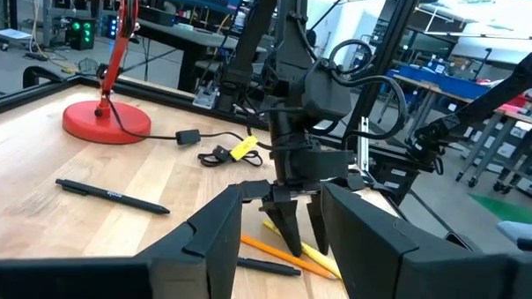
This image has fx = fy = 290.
1. If the robot finishes with the black pen at (72,187) and moves on to the orange pencil at (298,262), is its sideways motion in the image to the left or right?
(A) right
(B) left
A
2. To reach the black pen at (72,187) starting at the orange pencil at (298,262), which would be the wrong way to move in the image, right or left?
(A) left
(B) right
B
3. If this image were a map with north pointing down, which of the black pen at (72,187) or the yellow highlighter at (321,259) would lie further north?
(A) the black pen
(B) the yellow highlighter
B
4. If a scanner read this picture from top to bottom, which of the black pen at (72,187) or the orange pencil at (298,262) would get scanned last?
(A) the orange pencil
(B) the black pen
A
